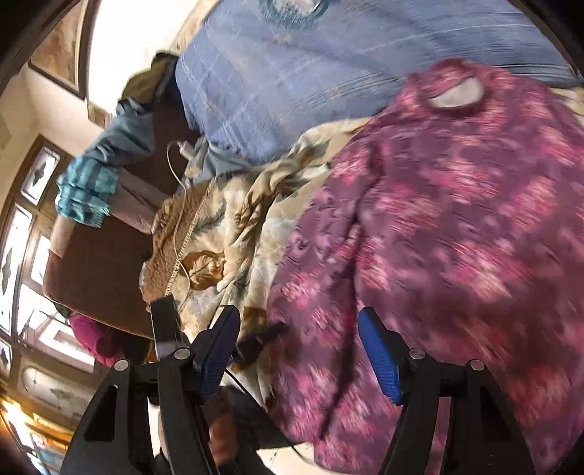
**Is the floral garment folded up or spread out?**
The floral garment is spread out.

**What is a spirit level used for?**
It is used to check whether a surface is perfectly horizontal or vertical.

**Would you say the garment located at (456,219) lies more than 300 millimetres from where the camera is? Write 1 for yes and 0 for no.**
0

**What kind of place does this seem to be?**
A cluttered room, probably a bedroom

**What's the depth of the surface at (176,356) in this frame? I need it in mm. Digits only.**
73

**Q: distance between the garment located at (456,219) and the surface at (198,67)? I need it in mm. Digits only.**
657

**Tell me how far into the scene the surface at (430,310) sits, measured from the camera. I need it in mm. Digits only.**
169

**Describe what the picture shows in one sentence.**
A gripper's black fingers are held over a dark purple garment with a pink floral pattern, which lies on a cream patterned cover beside a blue cloth, with more clothes piled to the left.

